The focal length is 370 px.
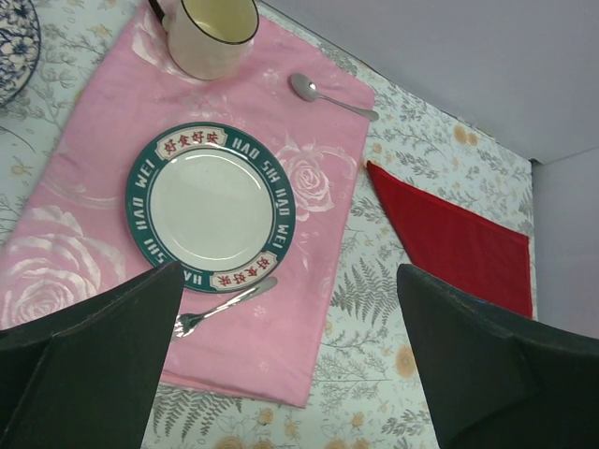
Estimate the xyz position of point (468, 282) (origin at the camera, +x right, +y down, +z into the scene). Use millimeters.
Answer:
(316, 97, 654)

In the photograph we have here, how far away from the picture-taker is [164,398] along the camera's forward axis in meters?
0.38

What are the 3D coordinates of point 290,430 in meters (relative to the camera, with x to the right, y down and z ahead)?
(-0.002, 0.245, 0.441)

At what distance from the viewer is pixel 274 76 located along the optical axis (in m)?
0.51

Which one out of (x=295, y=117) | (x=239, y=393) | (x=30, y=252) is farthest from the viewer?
(x=295, y=117)

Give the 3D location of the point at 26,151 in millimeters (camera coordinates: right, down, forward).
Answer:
(-261, -76, 357)

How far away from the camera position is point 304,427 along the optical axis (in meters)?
0.45

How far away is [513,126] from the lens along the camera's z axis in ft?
2.46

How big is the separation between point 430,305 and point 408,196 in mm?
525

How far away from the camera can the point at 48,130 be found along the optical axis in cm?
36.9

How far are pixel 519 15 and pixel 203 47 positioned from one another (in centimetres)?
45.0

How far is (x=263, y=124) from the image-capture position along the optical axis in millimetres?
489

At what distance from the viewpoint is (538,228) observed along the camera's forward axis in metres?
0.83

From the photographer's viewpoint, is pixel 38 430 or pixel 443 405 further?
pixel 443 405

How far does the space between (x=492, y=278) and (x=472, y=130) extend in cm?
30.0

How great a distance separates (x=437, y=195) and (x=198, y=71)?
44.9 centimetres

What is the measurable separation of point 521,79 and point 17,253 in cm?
76.6

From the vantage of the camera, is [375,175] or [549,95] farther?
[549,95]

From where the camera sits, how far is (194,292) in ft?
1.33

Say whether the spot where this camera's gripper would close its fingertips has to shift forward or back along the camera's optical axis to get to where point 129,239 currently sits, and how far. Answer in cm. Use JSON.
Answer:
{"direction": "forward", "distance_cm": 23.1}

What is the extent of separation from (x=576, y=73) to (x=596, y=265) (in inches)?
14.89

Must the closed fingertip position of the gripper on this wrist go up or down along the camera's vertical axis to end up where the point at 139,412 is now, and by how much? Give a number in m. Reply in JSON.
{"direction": "down", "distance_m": 0.038}

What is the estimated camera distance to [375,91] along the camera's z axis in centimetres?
62.1

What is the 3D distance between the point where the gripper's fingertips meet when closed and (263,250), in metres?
0.30

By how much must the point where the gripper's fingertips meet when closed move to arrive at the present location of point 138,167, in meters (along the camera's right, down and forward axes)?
(-0.160, -0.081, 0.236)

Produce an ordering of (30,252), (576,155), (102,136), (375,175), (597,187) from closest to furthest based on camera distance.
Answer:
1. (30,252)
2. (102,136)
3. (375,175)
4. (597,187)
5. (576,155)

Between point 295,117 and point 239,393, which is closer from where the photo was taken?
point 239,393
